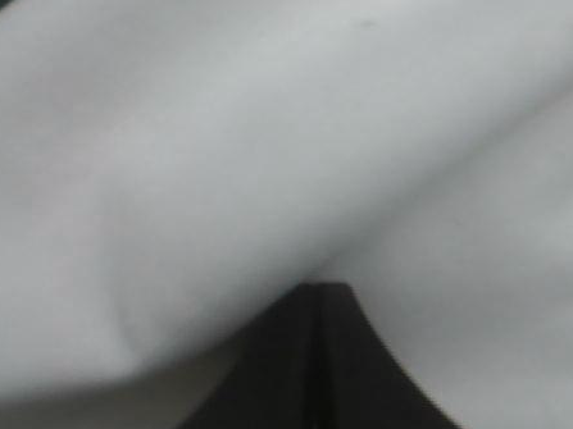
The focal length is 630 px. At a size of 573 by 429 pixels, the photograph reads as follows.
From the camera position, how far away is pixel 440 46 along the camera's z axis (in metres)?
0.109

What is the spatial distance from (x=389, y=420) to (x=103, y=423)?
2.53 inches

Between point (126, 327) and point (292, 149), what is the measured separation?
42 mm

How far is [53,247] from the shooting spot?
109mm

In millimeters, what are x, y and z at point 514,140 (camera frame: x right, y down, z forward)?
(44, -14, 121)

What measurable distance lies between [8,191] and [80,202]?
0.012m

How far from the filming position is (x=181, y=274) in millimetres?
110

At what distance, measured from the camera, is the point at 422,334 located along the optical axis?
0.126 m

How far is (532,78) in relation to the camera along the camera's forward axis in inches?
4.42

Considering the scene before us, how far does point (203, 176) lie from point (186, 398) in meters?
0.043

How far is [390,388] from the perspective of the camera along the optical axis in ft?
0.271

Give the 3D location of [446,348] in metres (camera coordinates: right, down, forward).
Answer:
(0.032, 0.026, 0.127)

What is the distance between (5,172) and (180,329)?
0.129ft

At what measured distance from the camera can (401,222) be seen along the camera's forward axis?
122 mm

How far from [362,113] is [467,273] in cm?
4.0

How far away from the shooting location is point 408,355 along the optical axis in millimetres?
126

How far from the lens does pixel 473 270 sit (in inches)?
4.87

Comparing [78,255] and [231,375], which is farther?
[78,255]

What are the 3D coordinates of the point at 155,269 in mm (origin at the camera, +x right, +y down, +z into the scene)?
(-22, 9, 110)

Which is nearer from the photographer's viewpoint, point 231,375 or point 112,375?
point 231,375
